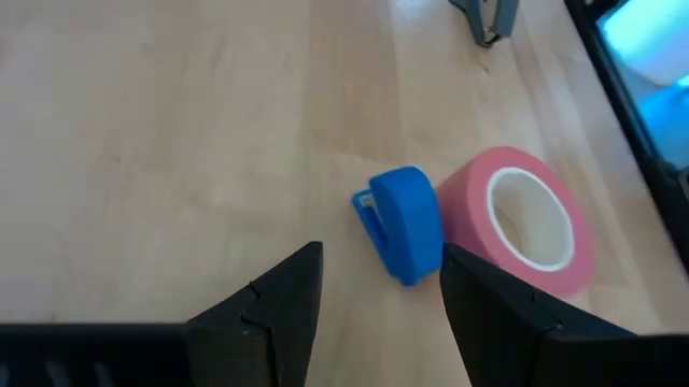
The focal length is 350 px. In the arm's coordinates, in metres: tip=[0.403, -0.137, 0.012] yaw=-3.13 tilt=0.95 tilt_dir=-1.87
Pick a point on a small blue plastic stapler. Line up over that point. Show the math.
Small blue plastic stapler: at (404, 224)
Where the gripper would land: (360, 271)
Offset right in the image: about 0.005 m
Offset up in the image: about 0.009 m
Image right, in the arm's axes = (cos(yaw), sin(yaw)) = (cos(-3.13), sin(-3.13)) = (-1.000, -0.012)
Image up, in the arm's axes = (-sin(yaw), cos(yaw)) = (0.012, -1.000)
Move = offset right * image right + offset up * image up = 0.005 * (-1.000, -0.012) + 0.009 * (0.012, -1.000) = (-0.005, -0.009) m
Goal = tip + move = (0.403, -0.137) + (-0.005, -0.009) = (0.398, -0.146) m
Distance to move = sqrt((-0.005)^2 + (-0.009)^2) = 0.010 m
Lined up before the move (within 0.02 m)? 0.010 < 0.02, so yes
